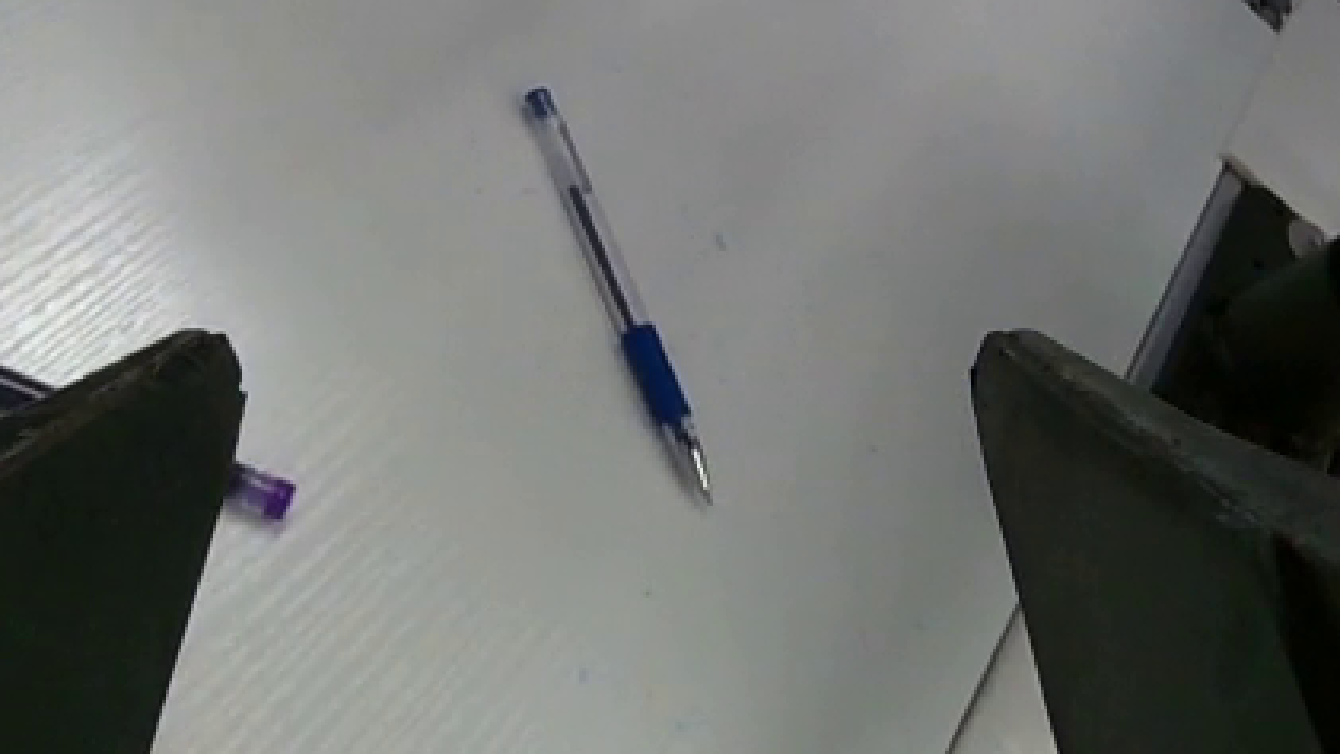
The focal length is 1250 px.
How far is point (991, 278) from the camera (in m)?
0.44
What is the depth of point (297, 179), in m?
0.34
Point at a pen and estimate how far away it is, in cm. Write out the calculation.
Pixel: (638, 335)
Endpoints: (538, 91), (705, 500)
Size in the image = √((705 - 538)² + (500 - 91)²) = 442 px
Real size ≈ 13.4 cm
Depth = focal length × real size / size in the image = 1250 × 13.4 / 442 = 37.9 cm
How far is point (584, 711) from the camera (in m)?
0.30
